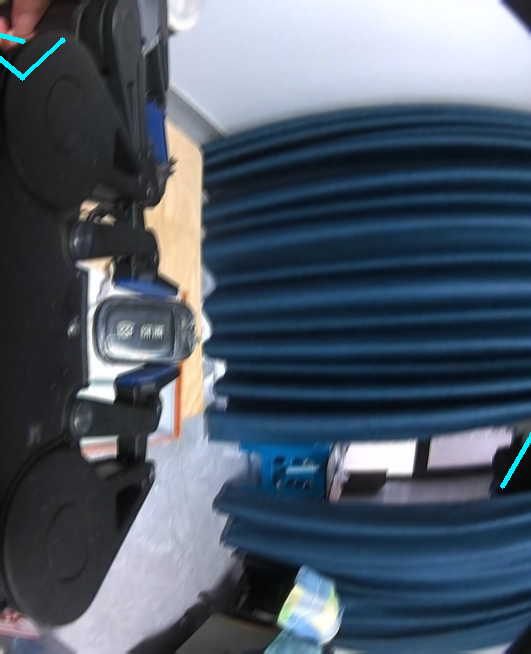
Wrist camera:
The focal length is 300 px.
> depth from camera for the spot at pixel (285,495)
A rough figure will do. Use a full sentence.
The range from the camera to the spot at pixel (285,495) is 136 cm.
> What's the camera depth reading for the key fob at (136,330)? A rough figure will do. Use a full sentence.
In camera coordinates, the key fob at (136,330) has a depth of 11 cm.
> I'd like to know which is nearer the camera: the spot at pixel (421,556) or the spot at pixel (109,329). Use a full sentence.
Between the spot at pixel (421,556) and the spot at pixel (109,329), the one closer to the camera is the spot at pixel (109,329).
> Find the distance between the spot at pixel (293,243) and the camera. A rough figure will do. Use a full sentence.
The spot at pixel (293,243) is at a depth of 105 cm.
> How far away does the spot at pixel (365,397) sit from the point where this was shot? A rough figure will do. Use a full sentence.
From where the picture was taken, the spot at pixel (365,397) is about 95 cm away.
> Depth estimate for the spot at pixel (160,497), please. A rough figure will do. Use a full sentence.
Relative to the camera, the spot at pixel (160,497) sits at a depth of 91 cm.
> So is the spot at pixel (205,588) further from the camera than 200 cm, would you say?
no
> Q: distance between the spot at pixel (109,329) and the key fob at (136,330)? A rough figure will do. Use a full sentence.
The straight-line distance between the spot at pixel (109,329) and the key fob at (136,330) is 1 cm.
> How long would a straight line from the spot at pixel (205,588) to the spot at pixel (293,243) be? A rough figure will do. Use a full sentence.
The spot at pixel (293,243) lies at a distance from the spot at pixel (205,588) of about 156 cm.
